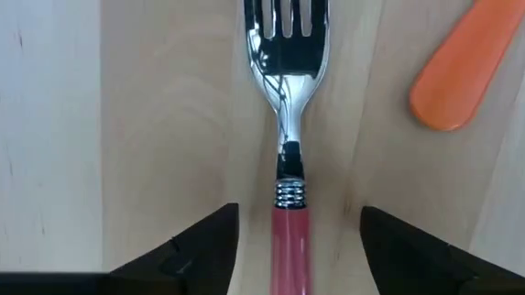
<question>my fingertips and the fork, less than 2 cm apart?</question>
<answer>No.</answer>
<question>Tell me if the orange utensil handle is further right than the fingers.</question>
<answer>Yes.</answer>
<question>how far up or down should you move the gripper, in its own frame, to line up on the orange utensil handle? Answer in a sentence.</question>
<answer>You need 5.5 cm up.</answer>
